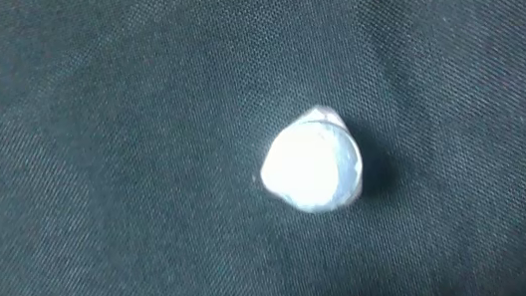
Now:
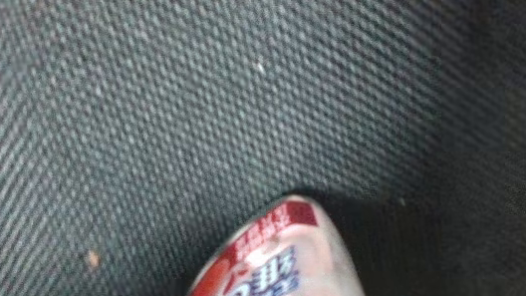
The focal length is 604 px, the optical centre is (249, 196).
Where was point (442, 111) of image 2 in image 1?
[403, 111]
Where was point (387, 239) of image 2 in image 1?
[385, 174]
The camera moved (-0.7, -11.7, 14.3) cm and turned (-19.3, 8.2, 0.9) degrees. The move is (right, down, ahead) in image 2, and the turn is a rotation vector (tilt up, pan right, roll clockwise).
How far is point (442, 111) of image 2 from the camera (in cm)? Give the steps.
In image 1: (403, 111)
Lens distortion: small
Without the rotation = (403, 111) rotated by (19.3, -8.2, -0.9) degrees = (322, -112)
Shift in y = -112 - 111 = -223 px
Pixels from centre = -112 - 196 = -308 px
Depth = (focal length * move down - pixels from centre * move ahead) / shift = (604 * (-11.7) - (-308) * 14.3) / (-223) = (-7066.8 - (-4404.4)) / (-223) = -2662.4 / (-223) = 11.9 cm
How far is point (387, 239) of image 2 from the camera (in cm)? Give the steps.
In image 1: (385, 174)
Lens distortion: small
Without the rotation = (385, 174) rotated by (19.3, -8.2, -0.9) degrees = (300, -40)
Shift in y = -40 - 239 = -279 px
Pixels from centre = -40 - 196 = -236 px
Depth = (focal length * move down - pixels from centre * move ahead) / shift = (604 * (-11.7) - (-236) * 14.3) / (-279) = (-7066.8 - (-3374.8)) / (-279) = -3692 / (-279) = 13.2 cm
